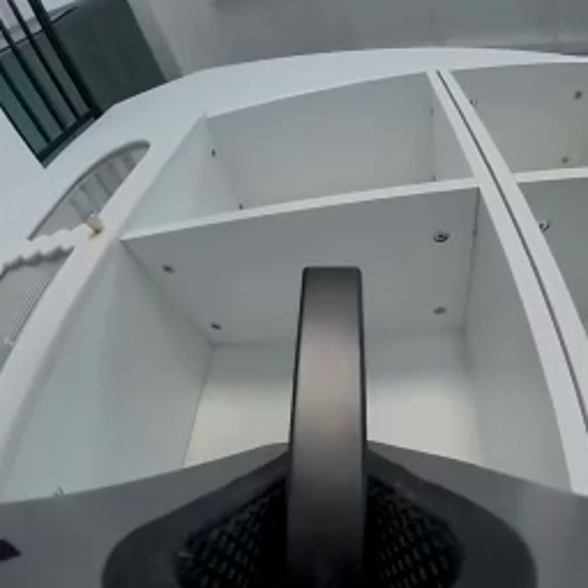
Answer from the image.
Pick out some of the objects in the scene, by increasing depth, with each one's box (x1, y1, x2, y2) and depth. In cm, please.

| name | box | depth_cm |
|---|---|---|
| white cabinet | [2, 180, 570, 498] | 44.8 |
| white cabinet | [134, 74, 473, 226] | 58.2 |

